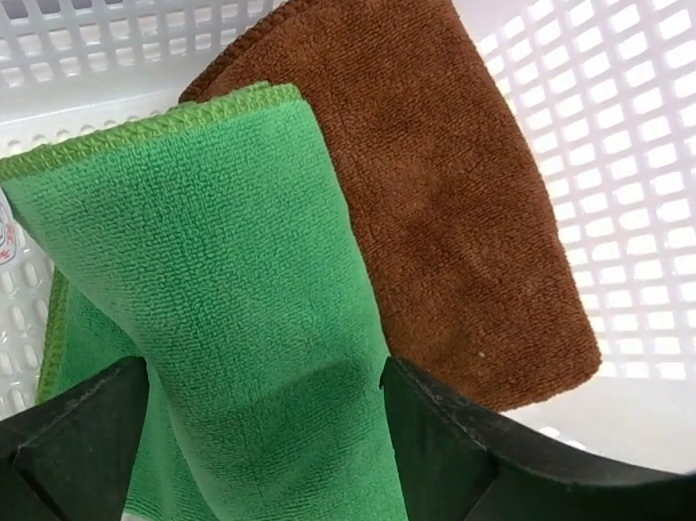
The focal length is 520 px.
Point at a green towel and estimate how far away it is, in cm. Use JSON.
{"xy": [191, 223], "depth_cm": 12.7}
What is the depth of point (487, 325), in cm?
20.2
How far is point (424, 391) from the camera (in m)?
0.11
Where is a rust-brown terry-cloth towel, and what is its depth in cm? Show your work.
Pixel: (455, 225)
Endpoints: (282, 5), (590, 374)
Apparent span = sqrt((590 - 282)**2 + (374 - 5)**2) = 481 px
Real span ~ 18.2 cm
Depth = focal length * real span / apparent span = 520 * 18.2 / 481 = 19.7 cm
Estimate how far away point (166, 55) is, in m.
0.21
